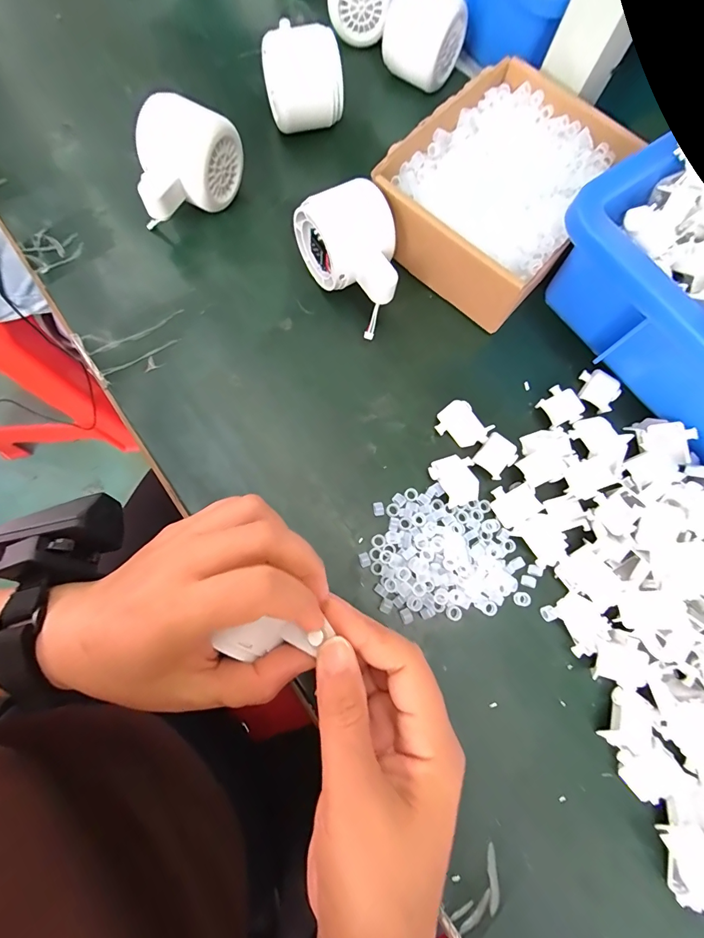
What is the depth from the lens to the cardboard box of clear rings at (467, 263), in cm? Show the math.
Edge pixels: (563, 87), (418, 281)
Physical size across the view ~ 18.4 cm
Size in the image = sqrt((563 - 418)**2 + (281 - 87)**2) = 242 px
Focal length ~ 400 px
Distance from the camera = focal length * physical size / size in the image = 400 * 18.4 / 242 = 30.4 cm
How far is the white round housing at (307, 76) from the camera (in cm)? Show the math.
Edge pixels: (285, 17), (286, 135)
Physical size across the view ~ 9.3 cm
Size in the image = sqrt((286 - 285)**2 + (135 - 17)**2) = 118 px
Distance from the camera = focal length * physical size / size in the image = 400 * 9.3 / 118 = 31.5 cm
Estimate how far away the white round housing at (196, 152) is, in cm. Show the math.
Edge pixels: (156, 92), (156, 225)
Physical size across the view ~ 9.5 cm
Size in the image = 225 - 92 = 133 px
Distance from the camera = focal length * physical size / size in the image = 400 * 9.5 / 133 = 28.6 cm
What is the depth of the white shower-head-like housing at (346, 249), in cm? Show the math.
Edge pixels: (314, 194), (372, 339)
Physical size across the view ~ 11.0 cm
Size in the image = sqrt((372 - 314)**2 + (339 - 194)**2) = 156 px
Distance from the camera = focal length * physical size / size in the image = 400 * 11.0 / 156 = 28.2 cm
